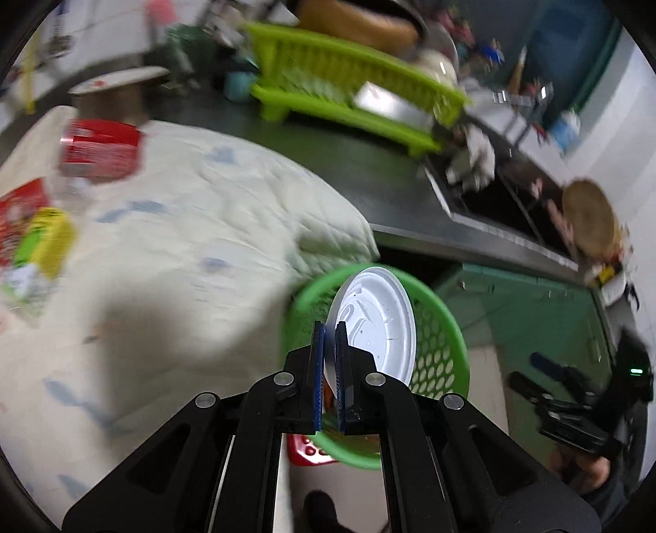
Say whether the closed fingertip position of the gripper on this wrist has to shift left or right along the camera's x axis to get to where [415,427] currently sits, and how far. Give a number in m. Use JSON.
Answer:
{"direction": "right", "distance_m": 0.022}

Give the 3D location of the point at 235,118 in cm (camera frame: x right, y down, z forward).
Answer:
(-16.9, -26.2, 37.4)

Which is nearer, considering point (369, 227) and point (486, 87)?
point (369, 227)

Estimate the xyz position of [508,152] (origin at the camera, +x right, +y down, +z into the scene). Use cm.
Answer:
(61.2, -38.5, 64.5)

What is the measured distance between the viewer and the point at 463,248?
365mm

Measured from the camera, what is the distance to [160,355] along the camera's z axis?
15.0 cm

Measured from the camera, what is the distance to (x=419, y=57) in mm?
338

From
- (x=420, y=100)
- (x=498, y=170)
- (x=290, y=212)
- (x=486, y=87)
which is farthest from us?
(x=498, y=170)

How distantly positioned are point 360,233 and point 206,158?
0.224m

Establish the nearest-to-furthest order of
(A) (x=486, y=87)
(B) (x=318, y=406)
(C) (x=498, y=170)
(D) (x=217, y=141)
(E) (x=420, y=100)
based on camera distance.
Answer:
(B) (x=318, y=406), (D) (x=217, y=141), (E) (x=420, y=100), (A) (x=486, y=87), (C) (x=498, y=170)

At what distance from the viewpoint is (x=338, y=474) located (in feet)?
2.296

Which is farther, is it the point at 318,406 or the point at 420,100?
the point at 420,100

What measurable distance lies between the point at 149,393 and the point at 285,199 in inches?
9.17

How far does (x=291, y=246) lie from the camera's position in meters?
0.265

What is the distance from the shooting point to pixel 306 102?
35.6 cm

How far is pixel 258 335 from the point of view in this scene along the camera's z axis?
188mm

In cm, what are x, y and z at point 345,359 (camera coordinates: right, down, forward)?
(0.5, 3.5, 8.9)

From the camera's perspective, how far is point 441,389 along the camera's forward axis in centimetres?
32.4

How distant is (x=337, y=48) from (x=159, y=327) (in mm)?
411

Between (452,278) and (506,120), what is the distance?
712 mm

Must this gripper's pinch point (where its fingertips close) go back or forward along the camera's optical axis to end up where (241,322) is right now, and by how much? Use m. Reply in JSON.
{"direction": "forward", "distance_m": 0.057}

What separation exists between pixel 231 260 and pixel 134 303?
0.098 metres

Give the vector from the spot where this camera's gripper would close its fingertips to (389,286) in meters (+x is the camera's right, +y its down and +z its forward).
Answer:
(0.042, -0.019, 0.045)

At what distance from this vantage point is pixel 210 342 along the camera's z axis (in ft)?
0.556

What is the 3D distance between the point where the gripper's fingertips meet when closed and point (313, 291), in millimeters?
176

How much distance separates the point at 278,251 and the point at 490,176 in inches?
17.26
